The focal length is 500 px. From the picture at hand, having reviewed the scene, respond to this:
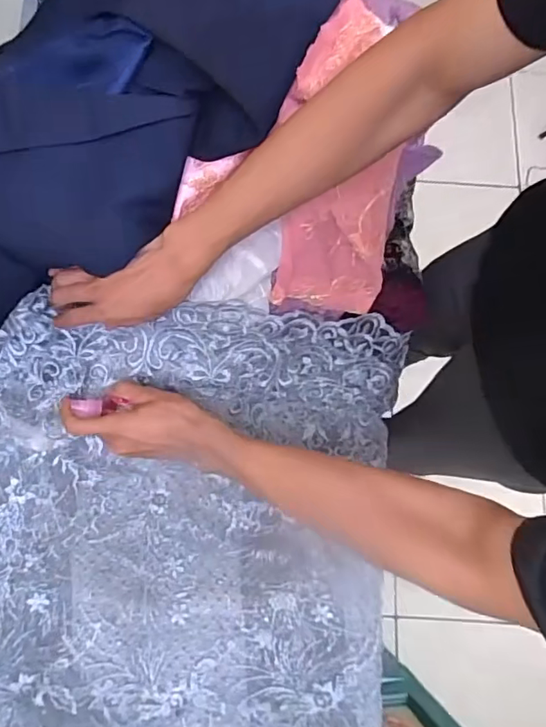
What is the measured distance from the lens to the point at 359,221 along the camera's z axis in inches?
19.64

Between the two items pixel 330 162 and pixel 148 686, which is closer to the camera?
pixel 330 162

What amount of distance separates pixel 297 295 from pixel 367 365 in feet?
0.450

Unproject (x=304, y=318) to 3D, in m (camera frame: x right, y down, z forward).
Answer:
(0.030, -0.053, 0.563)

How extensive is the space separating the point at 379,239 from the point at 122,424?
317 mm

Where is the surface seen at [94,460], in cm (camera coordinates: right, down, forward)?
(-21.0, 11.2, 56.6)

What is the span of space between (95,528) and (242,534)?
6.61 inches

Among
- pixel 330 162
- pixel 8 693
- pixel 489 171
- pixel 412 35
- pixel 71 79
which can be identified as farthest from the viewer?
pixel 489 171

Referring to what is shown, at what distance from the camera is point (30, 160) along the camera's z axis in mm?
434

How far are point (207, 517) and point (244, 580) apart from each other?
0.268ft

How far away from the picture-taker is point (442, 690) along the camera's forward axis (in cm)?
163.8

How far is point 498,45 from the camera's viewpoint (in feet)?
1.065

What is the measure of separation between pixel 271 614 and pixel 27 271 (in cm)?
46.2

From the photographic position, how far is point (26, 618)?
530 mm

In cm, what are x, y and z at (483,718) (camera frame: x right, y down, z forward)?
(55.5, 96.9, 157.3)

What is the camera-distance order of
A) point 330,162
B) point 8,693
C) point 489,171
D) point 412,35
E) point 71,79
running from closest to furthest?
point 412,35
point 330,162
point 71,79
point 8,693
point 489,171

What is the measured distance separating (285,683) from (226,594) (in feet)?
0.352

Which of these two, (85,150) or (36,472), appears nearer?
(85,150)

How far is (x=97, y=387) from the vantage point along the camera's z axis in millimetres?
557

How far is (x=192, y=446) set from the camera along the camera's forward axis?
0.487m

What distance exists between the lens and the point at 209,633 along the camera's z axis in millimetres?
578

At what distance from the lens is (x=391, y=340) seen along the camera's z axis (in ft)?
2.043
